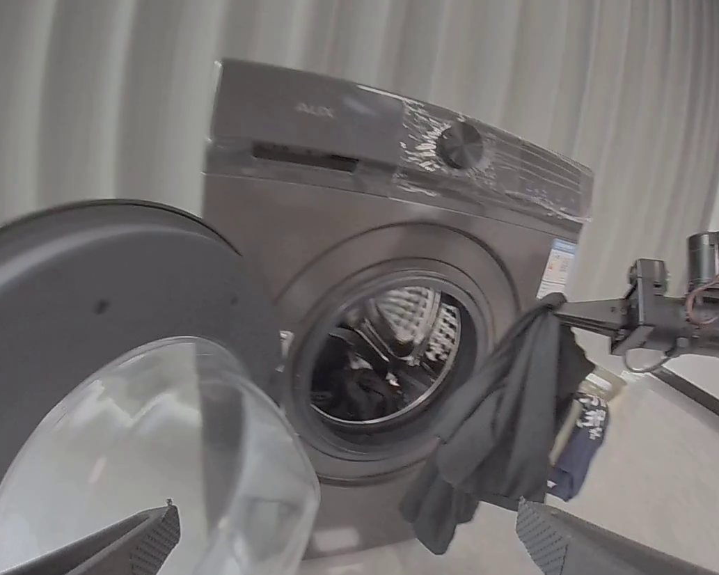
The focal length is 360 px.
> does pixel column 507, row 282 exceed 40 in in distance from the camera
nope
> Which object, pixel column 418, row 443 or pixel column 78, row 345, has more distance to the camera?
That would be pixel column 418, row 443.
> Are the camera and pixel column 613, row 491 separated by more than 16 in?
yep
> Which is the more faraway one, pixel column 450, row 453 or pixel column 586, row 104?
Pixel column 586, row 104, it's more distant.
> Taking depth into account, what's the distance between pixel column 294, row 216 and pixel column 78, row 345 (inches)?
Best guess: 11.4 in.
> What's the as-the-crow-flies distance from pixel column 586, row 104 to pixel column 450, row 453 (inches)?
About 55.0 in apart.
